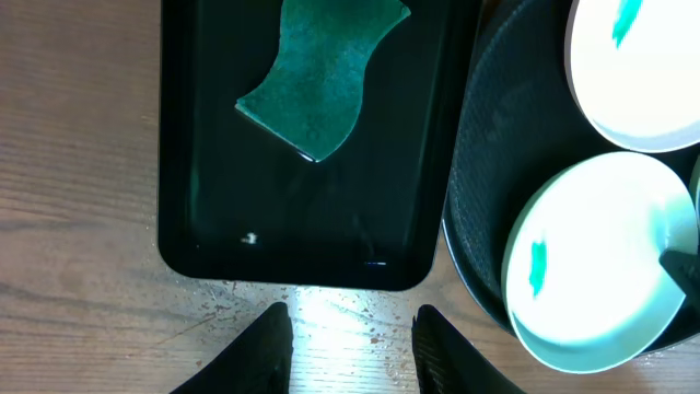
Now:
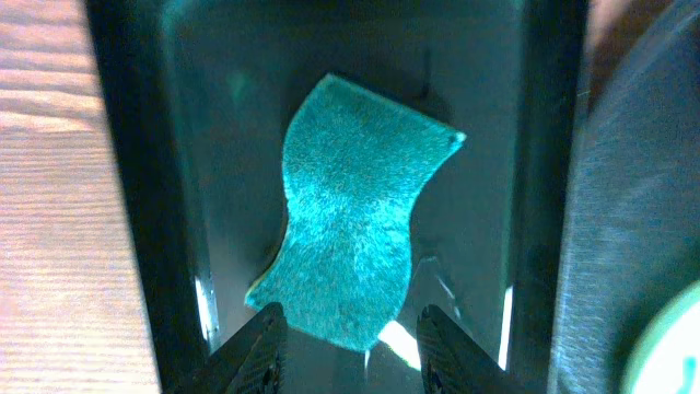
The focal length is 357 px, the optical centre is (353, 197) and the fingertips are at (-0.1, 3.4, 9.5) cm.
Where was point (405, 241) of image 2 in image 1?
[360, 82]
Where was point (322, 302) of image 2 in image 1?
[295, 112]
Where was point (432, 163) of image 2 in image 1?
[387, 23]
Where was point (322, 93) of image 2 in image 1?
out of view
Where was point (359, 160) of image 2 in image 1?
[338, 9]
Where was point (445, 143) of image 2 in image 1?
[398, 9]
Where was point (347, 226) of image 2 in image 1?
[323, 56]
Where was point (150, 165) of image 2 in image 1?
out of view
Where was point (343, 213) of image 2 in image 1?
[321, 47]
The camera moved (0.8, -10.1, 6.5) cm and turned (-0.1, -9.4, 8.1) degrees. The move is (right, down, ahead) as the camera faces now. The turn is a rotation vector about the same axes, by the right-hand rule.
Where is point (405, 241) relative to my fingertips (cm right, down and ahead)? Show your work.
Same point in image 1: (360, 82)
Lens distortion: small
With the camera's turn undone = (360, 82) rotated by (0.1, 9.4, -8.1) degrees = (402, 76)
Shift in y = 76 - 241 = -165 px
Pixels from centre = 76 - 197 = -121 px
Depth = (focal length × move down - pixels from centre × move ahead) / shift = (357 × (-10.1) - (-121) × 6.5) / (-165) = (-3605.7 - (-786.5)) / (-165) = -2819.2 / (-165) = 17.1 cm
Right of the camera = (x - centre x) × depth / focal length = (405 - 353) × 17.1 / 357 = 2.5 cm
Down from the camera = (y - centre y) × depth / focal length = (241 - 197) × 17.1 / 357 = 2.1 cm
From the fingertips = (right, down, depth) - fingertips = (2.5, 2.1, 17.1) - (-0.1, 3.4, 9.5) = (2.6, -1.3, 7.6) cm
Between the fingers? no
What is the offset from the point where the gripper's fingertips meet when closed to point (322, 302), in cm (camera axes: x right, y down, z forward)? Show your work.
Same point in image 1: (295, 112)
Lens distortion: small
With the camera's turn undone = (295, 112) rotated by (0.1, 9.4, -8.1) degrees = (343, 117)
Shift in y = 117 - 302 = -185 px
Pixels from centre = 117 - 197 = -80 px
Depth = (focal length × move down - pixels from centre × move ahead) / shift = (357 × (-10.1) - (-80) × 6.5) / (-185) = (-3605.7 - (-520)) / (-185) = -3085.7 / (-185) = 16.7 cm
Right of the camera = (x - centre x) × depth / focal length = (322 - 353) × 16.7 / 357 = -1.5 cm
Down from the camera = (y - centre y) × depth / focal length = (302 - 197) × 16.7 / 357 = 4.9 cm
From the fingertips = (right, down, depth) - fingertips = (-1.5, 4.9, 16.7) - (-0.1, 3.4, 9.5) = (-1.4, 1.5, 7.2) cm
Between the fingers? no
